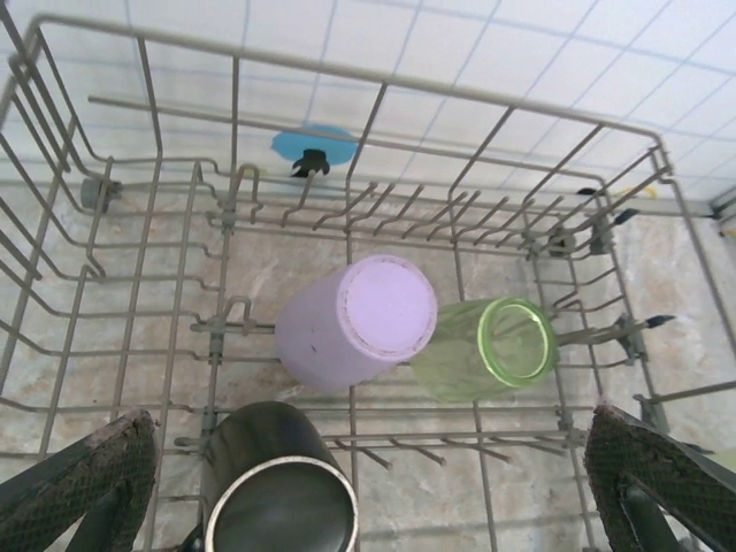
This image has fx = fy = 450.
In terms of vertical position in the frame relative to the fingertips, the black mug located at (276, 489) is further down.
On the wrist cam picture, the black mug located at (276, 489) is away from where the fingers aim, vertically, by 0.13 metres down.
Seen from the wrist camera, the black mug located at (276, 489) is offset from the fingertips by 0.05 metres to the left.
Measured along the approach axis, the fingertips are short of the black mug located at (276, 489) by 0.08 metres.
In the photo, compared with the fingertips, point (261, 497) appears lower.
